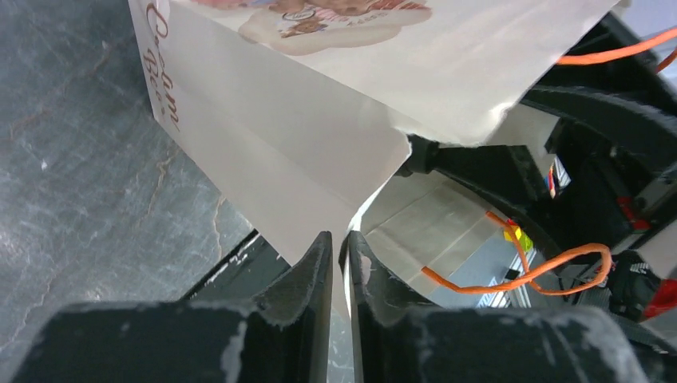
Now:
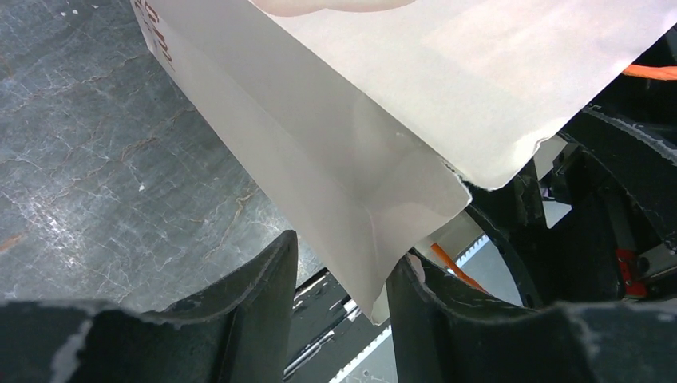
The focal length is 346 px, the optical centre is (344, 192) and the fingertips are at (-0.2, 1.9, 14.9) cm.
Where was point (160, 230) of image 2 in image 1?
[77, 206]
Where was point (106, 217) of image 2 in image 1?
[10, 201]
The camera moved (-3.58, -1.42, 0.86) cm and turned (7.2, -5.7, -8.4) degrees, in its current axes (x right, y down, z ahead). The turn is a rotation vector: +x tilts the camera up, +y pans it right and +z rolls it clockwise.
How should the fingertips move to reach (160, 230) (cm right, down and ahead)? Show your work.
Same point in image 1: (77, 206)
Lens distortion: small
With the camera's turn undone = (77, 206) rotated by (-7.2, 5.7, 8.4) degrees = (124, 213)
Shift in x = 124 - 160 = -36 px
Pixels from centre = 124 - 344 = -220 px
Depth = (focal length * move right - pixels from centre * move ahead) / shift = (346 * (-3.58) - (-220) * 0.86) / (-36) = (-1238.68 - (-189.2)) / (-36) = -1049.48 / (-36) = 29.2 cm
Right of the camera: about -15.7 cm
Down from the camera: about 3.2 cm
From the fingertips = (right, down, depth) - fingertips = (-15.7, 3.2, 29.2) - (-0.2, 1.9, 14.9) = (-15.5, 1.3, 14.3) cm
Would the fingertips close on that exact spot? no
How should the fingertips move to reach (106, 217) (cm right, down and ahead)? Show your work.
Same point in image 1: (10, 201)
Lens distortion: small
With the camera's turn undone = (10, 201) rotated by (-7.2, 5.7, 8.4) degrees = (69, 199)
Shift in x = 69 - 106 = -37 px
Pixels from centre = 69 - 344 = -275 px
Depth = (focal length * move right - pixels from centre * move ahead) / shift = (346 * (-3.58) - (-275) * 0.86) / (-37) = (-1238.68 - (-236.5)) / (-37) = -1002.18 / (-37) = 27.1 cm
Right of the camera = (x - centre x) * depth / focal length = (106 - 344) * 27.1 / 346 = -18.6 cm
Down from the camera = (y - centre y) * depth / focal length = (217 - 192) * 27.1 / 346 = 2.0 cm
From the fingertips = (right, down, depth) - fingertips = (-18.6, 2.0, 27.1) - (-0.2, 1.9, 14.9) = (-18.4, 0.1, 12.2) cm
Would the fingertips close on that exact spot? no
